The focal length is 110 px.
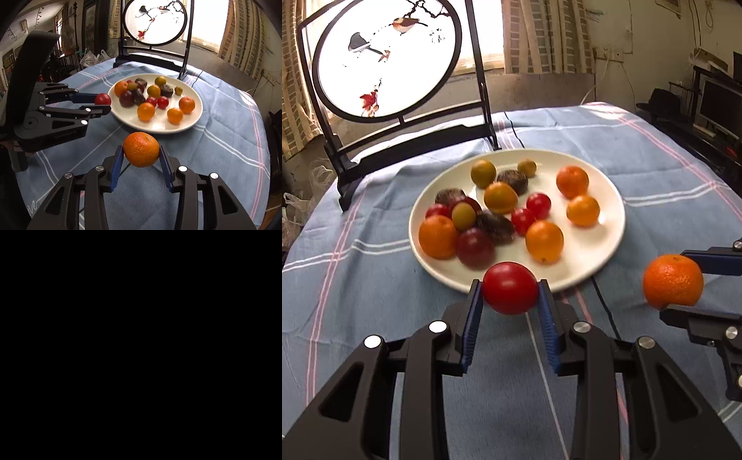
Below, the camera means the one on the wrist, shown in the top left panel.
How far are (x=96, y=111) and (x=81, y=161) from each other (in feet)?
0.358

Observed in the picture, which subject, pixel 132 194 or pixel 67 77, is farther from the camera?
pixel 67 77

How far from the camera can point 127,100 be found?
0.852 ft

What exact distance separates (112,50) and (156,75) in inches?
58.50

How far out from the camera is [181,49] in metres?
0.888

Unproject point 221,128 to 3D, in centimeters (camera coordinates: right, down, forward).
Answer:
(22.5, 2.2, 24.4)

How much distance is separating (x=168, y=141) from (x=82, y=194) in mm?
193

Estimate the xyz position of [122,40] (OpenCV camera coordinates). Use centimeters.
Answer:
(-10.0, -42.0, 45.1)

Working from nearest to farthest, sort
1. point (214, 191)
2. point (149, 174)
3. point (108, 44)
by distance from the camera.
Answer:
point (214, 191) < point (149, 174) < point (108, 44)

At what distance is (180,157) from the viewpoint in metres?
0.191

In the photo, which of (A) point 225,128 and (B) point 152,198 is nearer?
(B) point 152,198

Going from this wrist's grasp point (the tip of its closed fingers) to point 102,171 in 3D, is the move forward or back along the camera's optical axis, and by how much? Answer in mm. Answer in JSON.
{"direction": "back", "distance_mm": 57}

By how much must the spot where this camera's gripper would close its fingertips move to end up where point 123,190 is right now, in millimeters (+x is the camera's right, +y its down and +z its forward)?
(-30, 75, 18)

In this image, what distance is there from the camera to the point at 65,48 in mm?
1794

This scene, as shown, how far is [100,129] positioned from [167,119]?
0.518ft

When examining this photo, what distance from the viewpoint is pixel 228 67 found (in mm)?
693

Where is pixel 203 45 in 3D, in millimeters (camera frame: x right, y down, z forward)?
(588, -711, 724)

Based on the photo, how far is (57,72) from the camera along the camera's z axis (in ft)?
7.763

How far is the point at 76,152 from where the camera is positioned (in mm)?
186

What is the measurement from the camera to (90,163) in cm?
17.4

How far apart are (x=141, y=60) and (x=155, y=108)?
34.0 centimetres

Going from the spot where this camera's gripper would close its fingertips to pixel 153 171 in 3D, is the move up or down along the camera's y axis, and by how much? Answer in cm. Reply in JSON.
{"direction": "down", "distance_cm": 5.1}

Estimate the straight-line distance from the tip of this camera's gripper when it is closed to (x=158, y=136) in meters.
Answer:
0.099

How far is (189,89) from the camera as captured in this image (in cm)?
31.2

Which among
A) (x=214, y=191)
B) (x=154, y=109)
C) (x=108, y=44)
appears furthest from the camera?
(x=108, y=44)

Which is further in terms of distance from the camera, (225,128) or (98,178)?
(225,128)

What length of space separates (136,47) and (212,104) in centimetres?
43.1
